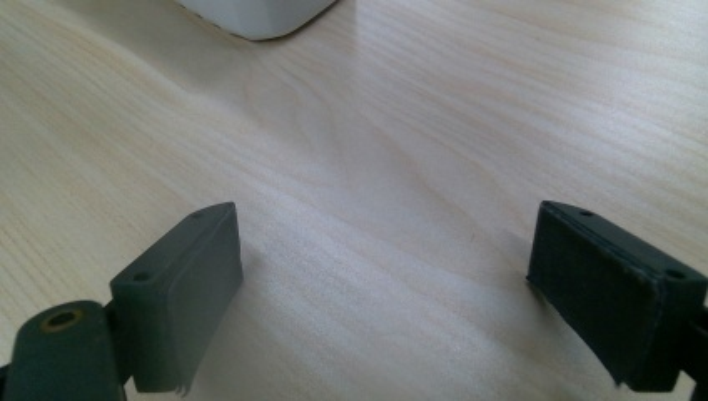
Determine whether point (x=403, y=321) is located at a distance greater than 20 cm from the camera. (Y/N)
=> N
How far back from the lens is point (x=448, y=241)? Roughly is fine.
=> 11 cm
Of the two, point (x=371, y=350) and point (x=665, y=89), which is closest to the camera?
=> point (x=371, y=350)
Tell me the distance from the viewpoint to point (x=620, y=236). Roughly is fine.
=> 7 cm
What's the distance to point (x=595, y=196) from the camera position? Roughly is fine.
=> 11 cm
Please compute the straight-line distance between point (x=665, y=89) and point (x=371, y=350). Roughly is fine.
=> 14 cm
